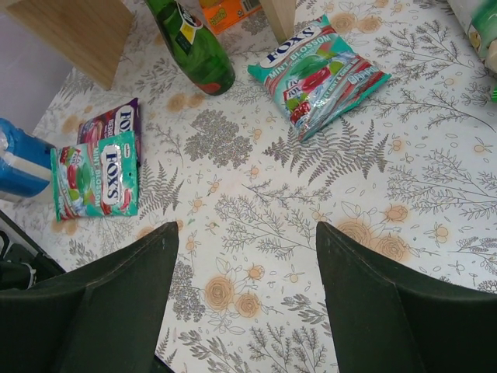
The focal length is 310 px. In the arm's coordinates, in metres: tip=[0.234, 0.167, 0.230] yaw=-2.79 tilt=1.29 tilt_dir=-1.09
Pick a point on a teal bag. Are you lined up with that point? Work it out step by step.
Teal bag: pixel (97, 177)
Going straight down, the gripper lands at: (329, 277)
Error right in the image ~ -0.352 m
Error up in the image ~ 0.168 m
Image right, in the arm's axes = (cos(yaw), sin(yaw)) = (cos(-2.79), sin(-2.79)) = (-0.939, -0.344)
Image up, in the arm's axes = (-sin(yaw), cos(yaw)) = (0.344, -0.939)
Move = error right * image right + error up * image up = -0.352 * (-0.939, -0.344) + 0.168 * (0.344, -0.939) = (0.388, -0.037) m
Goal = tip + move = (0.234, 0.167) + (0.388, -0.037) = (0.622, 0.130) m
Distance to move = sqrt(0.388**2 + (-0.037)**2) = 0.390 m
Lined up (within 0.02 m)? 0.390 >= 0.02, so no
